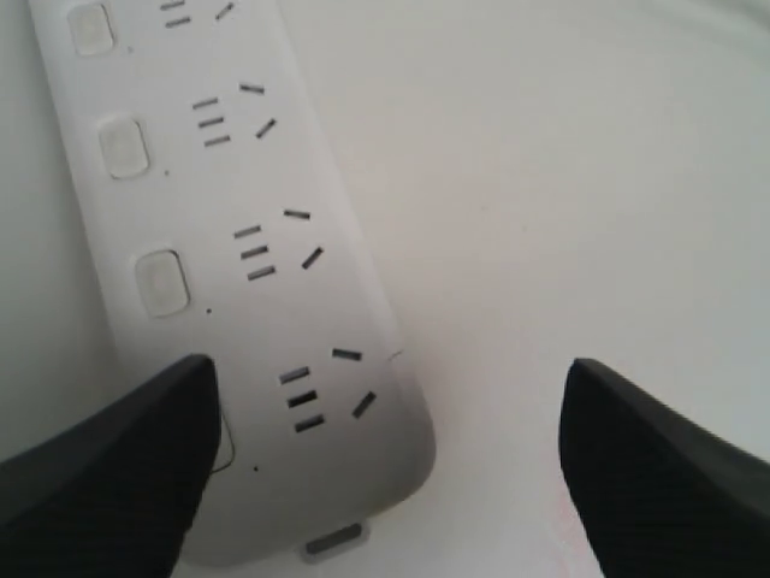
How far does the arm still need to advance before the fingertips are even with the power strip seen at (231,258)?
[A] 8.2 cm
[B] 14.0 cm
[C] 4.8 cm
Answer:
C
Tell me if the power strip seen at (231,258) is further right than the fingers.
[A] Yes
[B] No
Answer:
B
